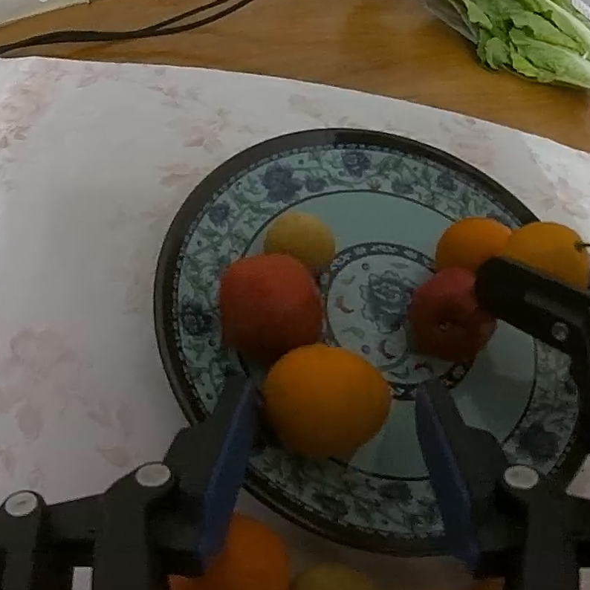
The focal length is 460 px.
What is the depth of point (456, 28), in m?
0.353
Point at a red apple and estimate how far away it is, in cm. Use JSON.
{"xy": [452, 329], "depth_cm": 14.8}
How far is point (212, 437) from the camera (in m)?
0.090
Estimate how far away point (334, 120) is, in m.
0.244
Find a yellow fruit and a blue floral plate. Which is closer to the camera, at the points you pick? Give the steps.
Yellow fruit: pixel (299, 235), depth ≈ 15.6 cm
Blue floral plate: pixel (386, 192), depth ≈ 20.4 cm
Compare the depths: 15.6 < 20.4
Answer: yellow fruit
